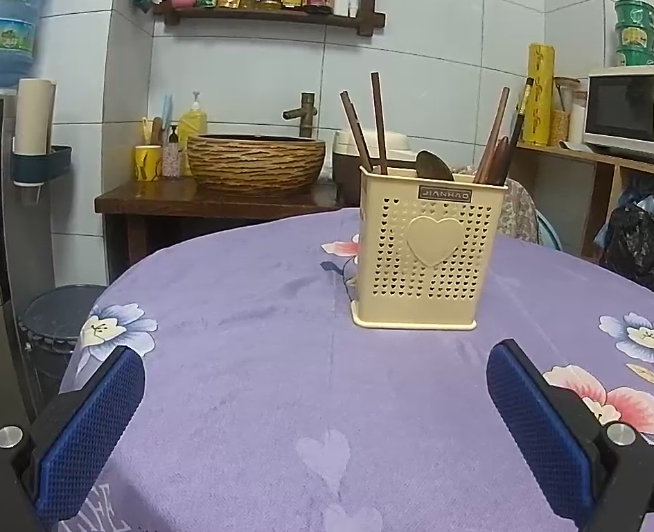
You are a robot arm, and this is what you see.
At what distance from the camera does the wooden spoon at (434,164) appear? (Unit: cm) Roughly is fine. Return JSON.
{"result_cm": 42}
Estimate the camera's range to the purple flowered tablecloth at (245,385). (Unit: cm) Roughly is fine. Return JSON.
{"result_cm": 32}
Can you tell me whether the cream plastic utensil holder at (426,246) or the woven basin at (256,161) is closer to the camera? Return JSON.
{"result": "cream plastic utensil holder"}
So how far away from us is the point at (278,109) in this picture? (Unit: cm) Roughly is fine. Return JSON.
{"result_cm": 136}
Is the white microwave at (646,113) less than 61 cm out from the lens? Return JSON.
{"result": false}
